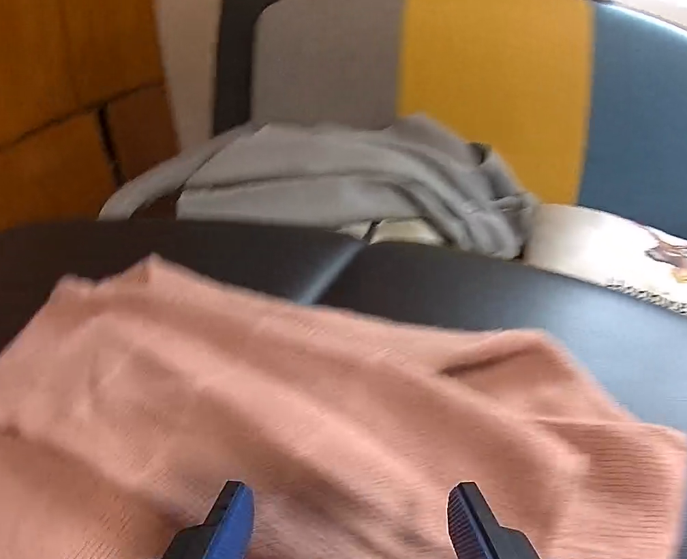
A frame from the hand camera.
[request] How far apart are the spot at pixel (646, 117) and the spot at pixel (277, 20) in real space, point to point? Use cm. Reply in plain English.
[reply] Straight line: 80.9 cm.
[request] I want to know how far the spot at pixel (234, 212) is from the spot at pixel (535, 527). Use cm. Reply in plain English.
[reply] Roughly 63.5 cm.
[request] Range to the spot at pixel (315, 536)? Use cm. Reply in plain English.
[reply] That's 14.3 cm.
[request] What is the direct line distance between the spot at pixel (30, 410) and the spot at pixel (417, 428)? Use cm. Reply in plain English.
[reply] About 25.4 cm, straight-line.
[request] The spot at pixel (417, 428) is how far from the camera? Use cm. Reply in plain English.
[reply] Roughly 18.7 cm from the viewpoint.
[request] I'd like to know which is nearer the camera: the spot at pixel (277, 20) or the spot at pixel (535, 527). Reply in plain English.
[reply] Going with the spot at pixel (535, 527).
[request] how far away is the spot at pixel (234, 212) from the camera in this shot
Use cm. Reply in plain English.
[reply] 68.0 cm or so.
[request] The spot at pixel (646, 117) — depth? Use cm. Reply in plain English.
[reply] Close to 62.3 cm.
